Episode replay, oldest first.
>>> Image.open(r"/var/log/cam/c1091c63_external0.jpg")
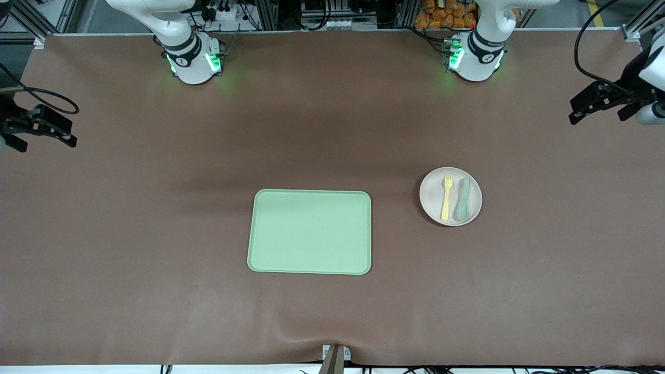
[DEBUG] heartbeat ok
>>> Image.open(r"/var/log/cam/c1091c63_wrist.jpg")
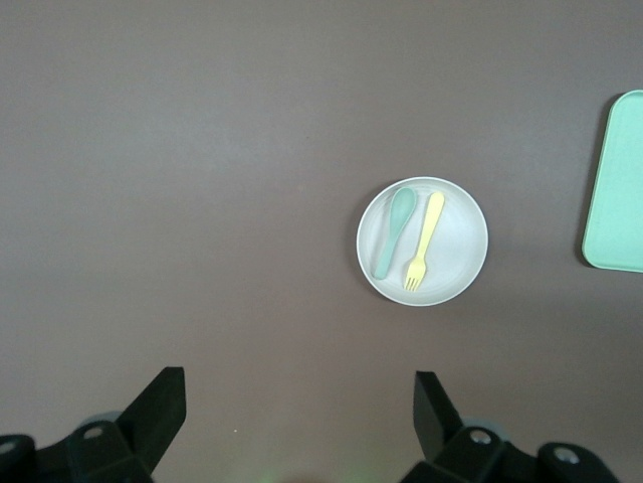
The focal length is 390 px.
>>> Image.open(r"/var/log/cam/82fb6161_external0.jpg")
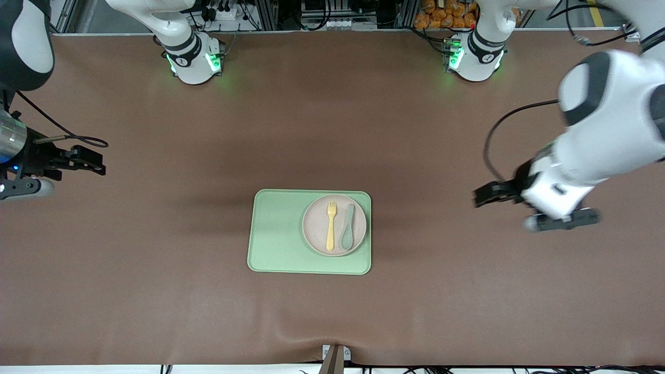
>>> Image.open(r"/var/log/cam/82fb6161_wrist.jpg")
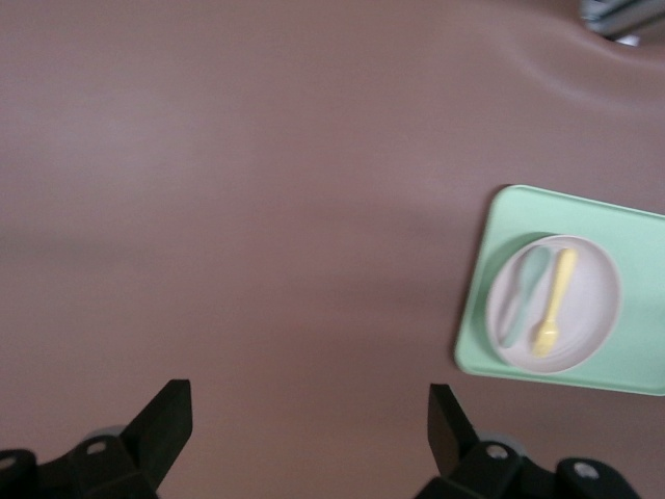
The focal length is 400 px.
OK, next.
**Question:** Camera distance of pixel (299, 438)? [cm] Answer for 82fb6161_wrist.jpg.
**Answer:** About 55.1 cm.

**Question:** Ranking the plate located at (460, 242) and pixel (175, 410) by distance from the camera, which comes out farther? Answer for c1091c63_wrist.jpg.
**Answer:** The plate located at (460, 242).

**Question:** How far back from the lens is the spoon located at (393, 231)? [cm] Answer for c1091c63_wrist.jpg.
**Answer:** About 60.8 cm.

